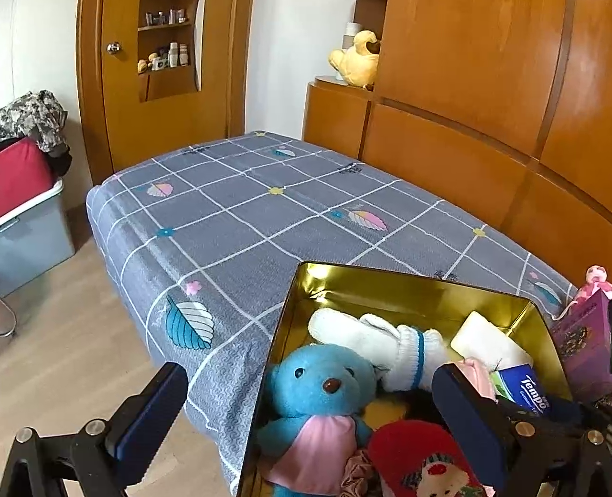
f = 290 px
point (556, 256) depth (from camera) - 43 cm
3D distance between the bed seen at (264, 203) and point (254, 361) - 29 cm
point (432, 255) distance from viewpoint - 39 cm
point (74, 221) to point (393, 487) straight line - 181 cm
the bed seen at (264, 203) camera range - 47 cm
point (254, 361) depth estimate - 24 cm
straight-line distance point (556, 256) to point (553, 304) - 17 cm
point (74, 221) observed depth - 128 cm
